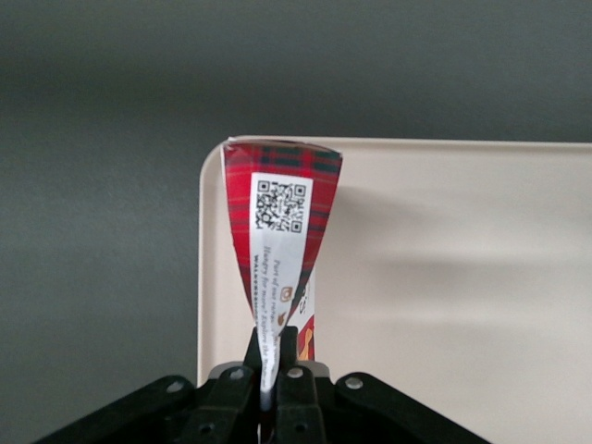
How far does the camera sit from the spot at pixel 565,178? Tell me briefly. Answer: The depth is 27.4 cm.
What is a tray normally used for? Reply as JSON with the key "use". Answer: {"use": "holding or carrying items"}
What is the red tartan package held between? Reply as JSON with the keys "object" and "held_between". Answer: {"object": "red tartan package", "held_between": "black gripper jaws"}
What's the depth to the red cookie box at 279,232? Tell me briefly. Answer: The depth is 11.8 cm.
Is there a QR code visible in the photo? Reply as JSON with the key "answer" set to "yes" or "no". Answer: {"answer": "yes"}
